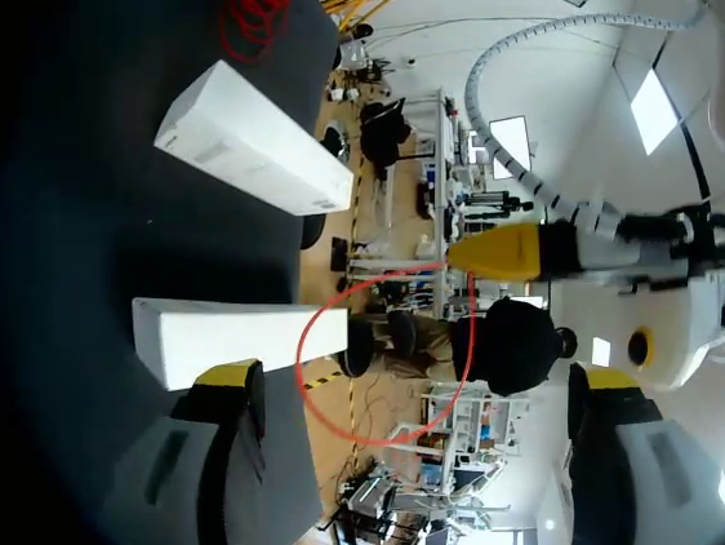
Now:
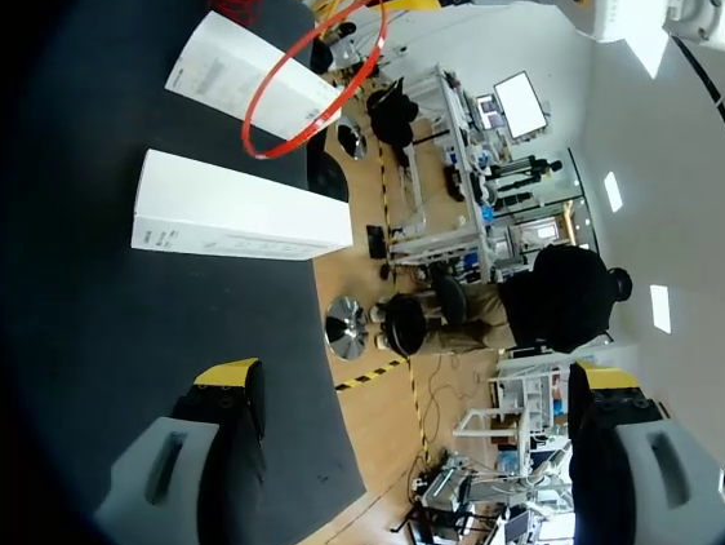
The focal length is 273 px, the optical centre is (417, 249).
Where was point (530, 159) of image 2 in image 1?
[504, 194]
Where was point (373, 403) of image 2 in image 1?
[313, 409]
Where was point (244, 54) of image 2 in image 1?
[254, 141]
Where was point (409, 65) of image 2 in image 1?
[413, 78]
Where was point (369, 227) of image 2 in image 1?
[335, 240]
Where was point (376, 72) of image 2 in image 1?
[377, 79]
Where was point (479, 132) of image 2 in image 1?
[463, 167]
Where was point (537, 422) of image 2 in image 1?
[463, 443]
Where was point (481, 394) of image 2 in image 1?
[413, 409]
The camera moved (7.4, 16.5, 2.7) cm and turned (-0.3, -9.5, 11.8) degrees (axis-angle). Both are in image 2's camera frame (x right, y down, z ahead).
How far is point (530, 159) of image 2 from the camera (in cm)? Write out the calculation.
In image 1: (504, 194)
Lens distortion: too large to triangulate
Estimated depth ≈ 353.5 cm
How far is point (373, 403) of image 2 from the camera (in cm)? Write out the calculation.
In image 1: (313, 409)
Lens distortion: too large to triangulate
Estimated depth ≈ 153.8 cm
